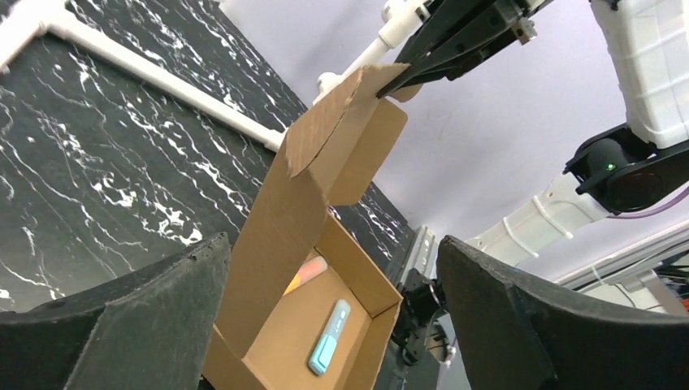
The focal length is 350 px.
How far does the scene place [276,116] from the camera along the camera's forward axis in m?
0.710

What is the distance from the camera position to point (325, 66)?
824mm

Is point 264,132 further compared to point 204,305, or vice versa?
point 264,132

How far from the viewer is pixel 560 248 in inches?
30.84

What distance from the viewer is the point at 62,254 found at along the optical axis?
1.001 ft

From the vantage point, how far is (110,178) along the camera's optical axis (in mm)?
379

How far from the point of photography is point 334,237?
0.524m

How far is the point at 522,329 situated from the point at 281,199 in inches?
7.07

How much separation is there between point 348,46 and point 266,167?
0.384 metres

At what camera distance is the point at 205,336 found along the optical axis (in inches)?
4.82

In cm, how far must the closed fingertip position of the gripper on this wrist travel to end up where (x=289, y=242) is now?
9.8

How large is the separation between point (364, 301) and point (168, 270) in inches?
18.62

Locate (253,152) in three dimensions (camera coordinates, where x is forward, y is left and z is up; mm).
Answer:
(587, 141, 77)

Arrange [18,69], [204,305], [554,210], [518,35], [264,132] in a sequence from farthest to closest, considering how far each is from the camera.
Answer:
1. [264,132]
2. [554,210]
3. [18,69]
4. [518,35]
5. [204,305]

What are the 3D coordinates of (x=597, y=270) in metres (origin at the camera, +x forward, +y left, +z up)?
(0.749, -0.560, -0.155)

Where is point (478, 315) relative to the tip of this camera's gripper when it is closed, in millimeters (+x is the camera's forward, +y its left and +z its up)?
(-43, -45, -18)

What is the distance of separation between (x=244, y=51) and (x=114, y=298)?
2.646 feet

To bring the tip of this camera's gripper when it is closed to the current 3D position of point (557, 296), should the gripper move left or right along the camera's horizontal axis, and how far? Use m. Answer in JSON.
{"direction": "right", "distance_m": 0.053}

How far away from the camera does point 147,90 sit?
498mm

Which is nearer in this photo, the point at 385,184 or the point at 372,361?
the point at 372,361

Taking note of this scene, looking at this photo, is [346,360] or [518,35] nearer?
[518,35]

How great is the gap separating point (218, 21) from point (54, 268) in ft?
2.183

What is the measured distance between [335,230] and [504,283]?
43.2cm

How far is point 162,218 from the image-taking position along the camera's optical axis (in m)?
0.396

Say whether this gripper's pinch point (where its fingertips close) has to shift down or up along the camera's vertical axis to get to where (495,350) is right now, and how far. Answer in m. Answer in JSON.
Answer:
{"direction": "down", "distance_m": 0.024}

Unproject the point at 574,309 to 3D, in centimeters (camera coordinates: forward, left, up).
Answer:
(7.0, -4.8, -2.2)

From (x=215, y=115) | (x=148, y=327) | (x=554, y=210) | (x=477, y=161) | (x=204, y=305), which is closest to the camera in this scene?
(x=148, y=327)
